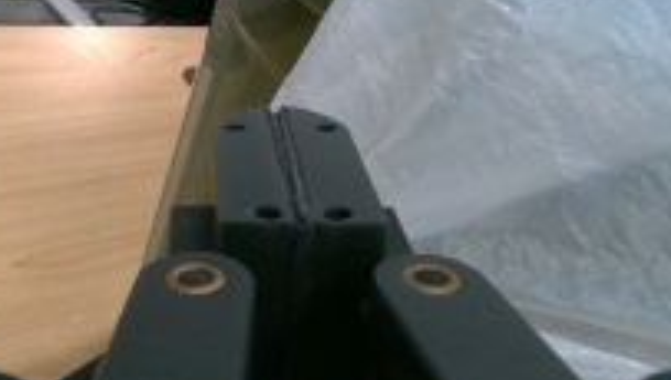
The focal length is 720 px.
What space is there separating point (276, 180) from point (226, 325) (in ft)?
0.098

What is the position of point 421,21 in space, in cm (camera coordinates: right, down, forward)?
(1.6, -3.3, 14.4)

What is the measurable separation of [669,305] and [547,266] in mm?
24

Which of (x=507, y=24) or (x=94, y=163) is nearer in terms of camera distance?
(x=507, y=24)

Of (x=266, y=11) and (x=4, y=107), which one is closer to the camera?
(x=266, y=11)

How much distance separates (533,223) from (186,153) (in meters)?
0.111

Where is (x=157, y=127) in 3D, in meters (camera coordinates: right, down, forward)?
(-0.114, -0.040, 0.447)

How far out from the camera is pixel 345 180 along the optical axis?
96 mm

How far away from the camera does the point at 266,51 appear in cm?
16.6

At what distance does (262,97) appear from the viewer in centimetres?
17.2

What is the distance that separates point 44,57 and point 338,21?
37.4 centimetres

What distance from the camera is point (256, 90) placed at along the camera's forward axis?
17.3 centimetres

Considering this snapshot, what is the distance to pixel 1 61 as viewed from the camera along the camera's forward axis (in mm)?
428

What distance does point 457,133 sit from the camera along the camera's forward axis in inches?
5.47

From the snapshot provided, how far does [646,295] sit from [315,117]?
72 millimetres

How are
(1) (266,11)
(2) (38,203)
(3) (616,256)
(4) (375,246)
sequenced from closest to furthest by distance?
(4) (375,246) → (3) (616,256) → (1) (266,11) → (2) (38,203)

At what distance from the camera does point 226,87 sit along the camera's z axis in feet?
0.605

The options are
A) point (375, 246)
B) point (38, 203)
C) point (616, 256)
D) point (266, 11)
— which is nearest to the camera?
point (375, 246)

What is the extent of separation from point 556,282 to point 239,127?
0.066m

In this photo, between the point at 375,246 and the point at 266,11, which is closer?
the point at 375,246

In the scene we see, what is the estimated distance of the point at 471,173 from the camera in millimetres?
138

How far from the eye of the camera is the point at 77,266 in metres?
0.319

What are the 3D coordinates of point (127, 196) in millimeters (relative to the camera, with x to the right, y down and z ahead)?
(-113, 4, 377)
